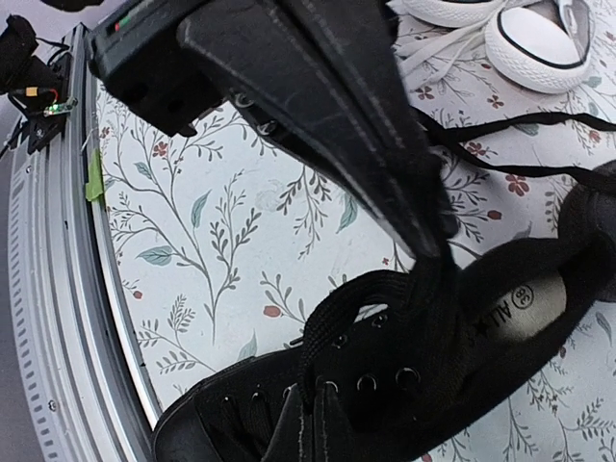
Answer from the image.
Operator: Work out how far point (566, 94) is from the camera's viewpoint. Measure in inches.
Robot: 7.6in.
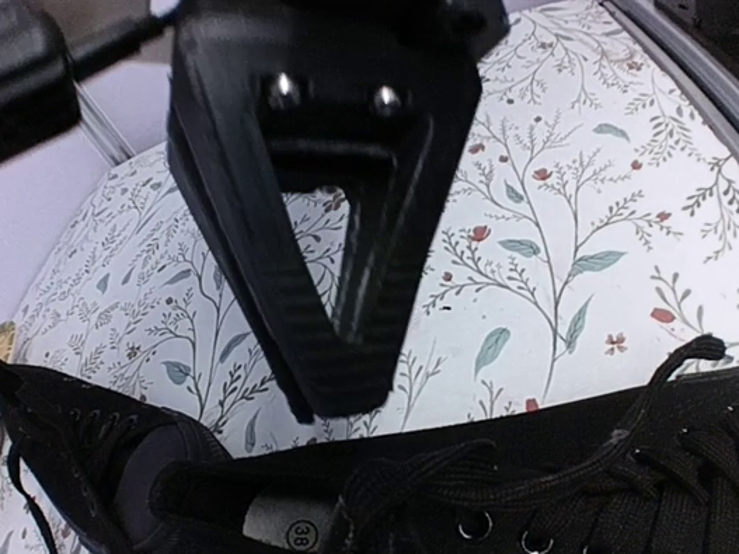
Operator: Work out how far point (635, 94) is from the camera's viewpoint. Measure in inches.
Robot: 10.9in.
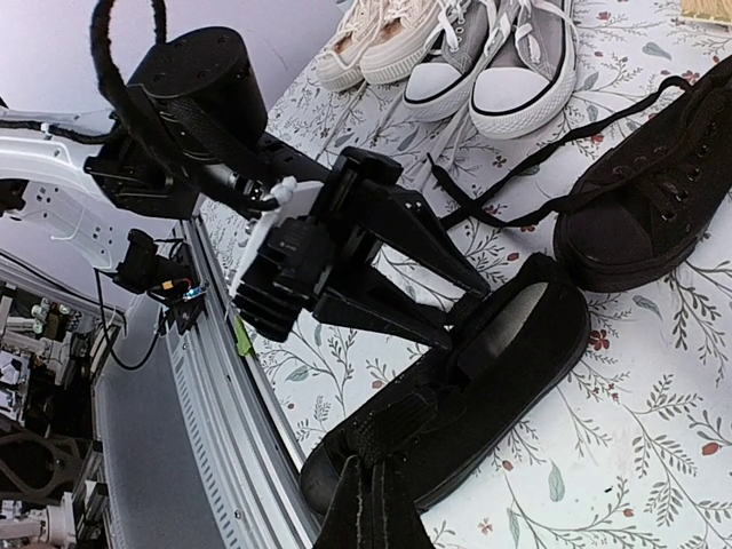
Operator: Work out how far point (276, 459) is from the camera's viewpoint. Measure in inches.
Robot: 13.8in.
